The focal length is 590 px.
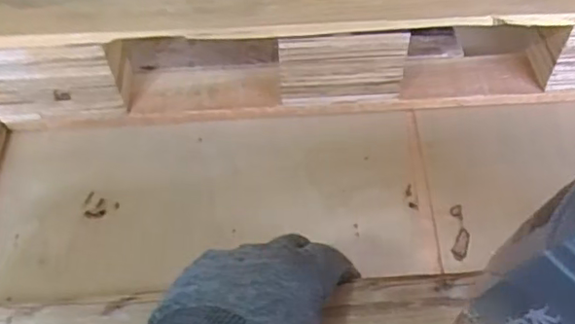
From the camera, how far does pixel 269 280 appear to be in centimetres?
30.3

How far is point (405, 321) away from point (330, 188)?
0.707 feet

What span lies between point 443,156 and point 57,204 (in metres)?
0.359

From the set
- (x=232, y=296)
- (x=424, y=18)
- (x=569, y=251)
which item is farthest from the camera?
(x=424, y=18)

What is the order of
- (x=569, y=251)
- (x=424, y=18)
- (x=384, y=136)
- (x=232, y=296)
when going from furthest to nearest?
(x=384, y=136)
(x=424, y=18)
(x=232, y=296)
(x=569, y=251)

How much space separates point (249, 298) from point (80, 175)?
0.322 meters

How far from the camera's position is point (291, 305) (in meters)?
0.297

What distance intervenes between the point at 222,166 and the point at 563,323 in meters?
0.394

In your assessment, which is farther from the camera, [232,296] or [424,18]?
[424,18]

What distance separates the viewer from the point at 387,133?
579 mm

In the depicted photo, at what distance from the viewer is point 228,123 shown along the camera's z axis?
0.589m

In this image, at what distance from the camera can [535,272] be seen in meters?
0.209

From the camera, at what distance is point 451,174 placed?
21.91 inches

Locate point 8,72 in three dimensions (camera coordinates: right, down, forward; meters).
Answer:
(-0.240, -0.077, 0.538)

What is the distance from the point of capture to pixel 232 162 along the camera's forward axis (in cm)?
56.8

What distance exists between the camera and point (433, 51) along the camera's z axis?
2.031ft

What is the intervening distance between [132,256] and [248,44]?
26.3 cm

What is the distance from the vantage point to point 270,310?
0.957 ft

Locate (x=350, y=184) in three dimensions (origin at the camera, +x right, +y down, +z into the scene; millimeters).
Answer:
(59, 21, 548)

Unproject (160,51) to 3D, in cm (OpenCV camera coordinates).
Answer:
(-13.2, -11.5, 63.7)

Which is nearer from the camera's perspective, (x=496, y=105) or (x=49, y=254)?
(x=49, y=254)

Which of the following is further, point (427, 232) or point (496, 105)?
point (496, 105)

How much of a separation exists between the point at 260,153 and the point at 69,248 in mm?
187
